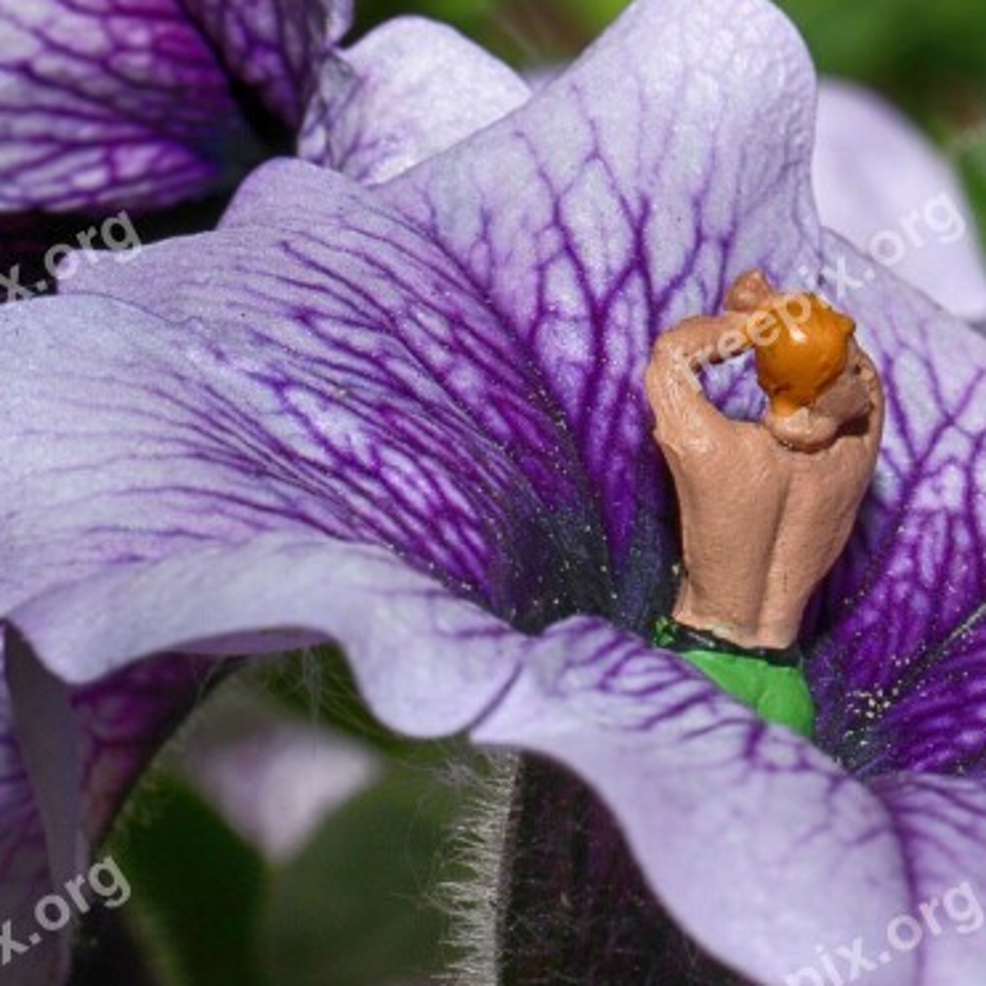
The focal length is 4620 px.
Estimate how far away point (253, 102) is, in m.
0.163
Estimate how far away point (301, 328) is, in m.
0.137
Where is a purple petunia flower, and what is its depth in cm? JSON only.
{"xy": [952, 647], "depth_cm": 14.6}
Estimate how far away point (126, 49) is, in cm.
16.0
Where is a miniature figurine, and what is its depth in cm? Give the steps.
Location: (764, 485)
Opposite edges: (748, 702), (769, 283)
Span in the image = √((769 − 748)² + (702 − 283)²) = 420 px
Actual span ≈ 1.3 cm
Distance from the camera = focal length × actual span / span in the image = 4620 × 1.3 / 420 = 14.3 cm
